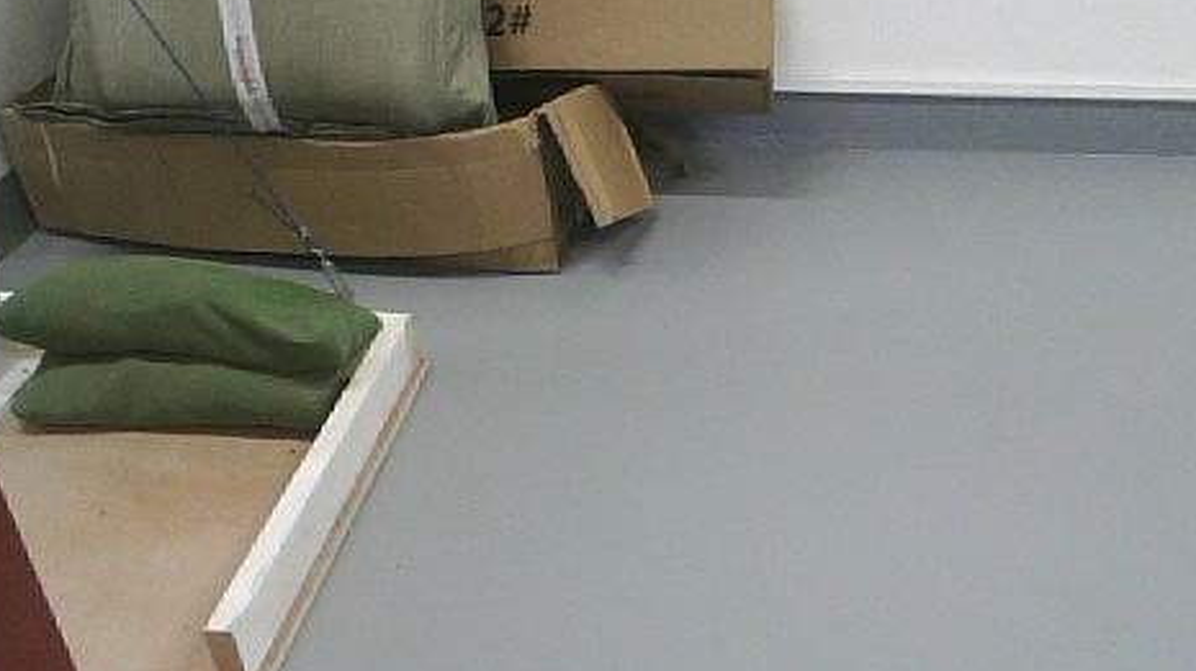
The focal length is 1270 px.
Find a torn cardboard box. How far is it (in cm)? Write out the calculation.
Position in the image: (489, 199)
Edges: (24, 182), (644, 179)
Span in pixels = √((644 − 24)² + (182 − 179)²) = 620 px
True span ≈ 105.2 cm
Distance from the camera = focal length × true span ÷ span in pixels = 1270 × 105.2 ÷ 620 = 215.5 cm
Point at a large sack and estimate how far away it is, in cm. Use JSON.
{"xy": [363, 1], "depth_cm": 189.5}
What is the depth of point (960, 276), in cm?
210.2
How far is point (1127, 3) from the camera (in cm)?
230.2
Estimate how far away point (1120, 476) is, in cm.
166.0
